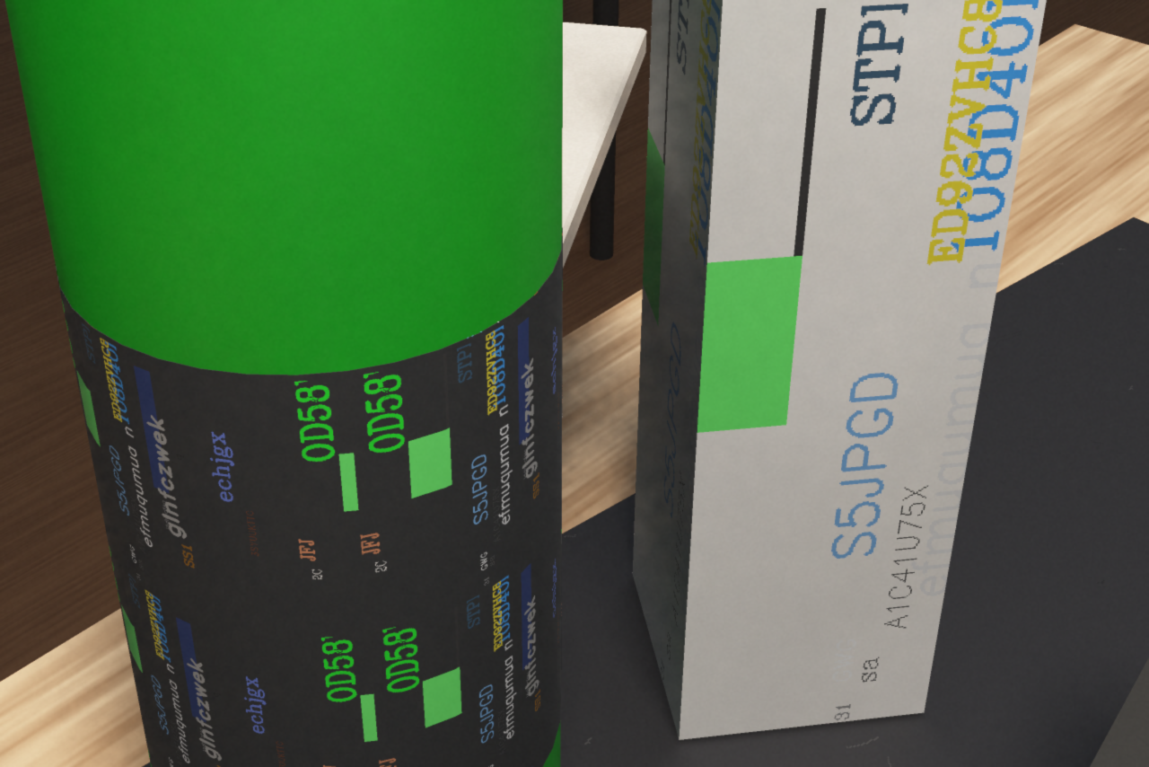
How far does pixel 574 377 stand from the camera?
541 mm

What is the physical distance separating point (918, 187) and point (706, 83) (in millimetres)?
47

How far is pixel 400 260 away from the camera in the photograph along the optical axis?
0.841 ft

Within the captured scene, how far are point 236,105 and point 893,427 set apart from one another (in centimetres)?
17.9

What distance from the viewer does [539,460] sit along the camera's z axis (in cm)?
30.4

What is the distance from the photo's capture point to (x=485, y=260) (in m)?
0.27

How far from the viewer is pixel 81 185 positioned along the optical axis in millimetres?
256

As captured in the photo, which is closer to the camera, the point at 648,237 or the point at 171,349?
the point at 171,349

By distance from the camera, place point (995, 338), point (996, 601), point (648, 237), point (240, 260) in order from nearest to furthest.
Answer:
point (240, 260), point (648, 237), point (996, 601), point (995, 338)

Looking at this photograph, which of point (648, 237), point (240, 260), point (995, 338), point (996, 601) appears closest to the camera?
point (240, 260)

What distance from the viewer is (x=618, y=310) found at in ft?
1.89

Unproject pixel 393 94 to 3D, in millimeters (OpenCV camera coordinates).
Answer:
(-26, -41, 241)

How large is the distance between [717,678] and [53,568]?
123.1 centimetres

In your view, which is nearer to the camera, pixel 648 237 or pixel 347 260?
pixel 347 260

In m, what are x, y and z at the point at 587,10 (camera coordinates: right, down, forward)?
(0.020, -0.575, 2.611)

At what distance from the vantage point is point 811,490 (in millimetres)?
371

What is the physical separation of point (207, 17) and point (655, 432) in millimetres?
199

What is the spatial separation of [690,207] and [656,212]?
3.8 cm

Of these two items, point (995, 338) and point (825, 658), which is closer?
point (825, 658)

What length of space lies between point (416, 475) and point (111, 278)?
58mm

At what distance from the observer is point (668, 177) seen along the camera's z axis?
0.37m

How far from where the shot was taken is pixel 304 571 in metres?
0.28

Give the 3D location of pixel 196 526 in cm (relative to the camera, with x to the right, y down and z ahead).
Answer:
(-6.3, 2.4, 28.4)
